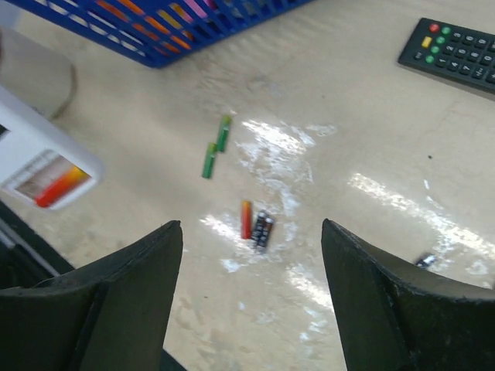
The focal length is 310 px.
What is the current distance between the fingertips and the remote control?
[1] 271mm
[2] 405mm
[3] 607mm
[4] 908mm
1
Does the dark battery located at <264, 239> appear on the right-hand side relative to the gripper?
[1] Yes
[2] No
1
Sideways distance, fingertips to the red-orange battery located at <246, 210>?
left by 7mm
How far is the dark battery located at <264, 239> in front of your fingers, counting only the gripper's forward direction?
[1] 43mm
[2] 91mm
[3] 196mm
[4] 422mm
2
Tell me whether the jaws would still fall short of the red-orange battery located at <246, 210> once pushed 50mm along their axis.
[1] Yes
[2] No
1
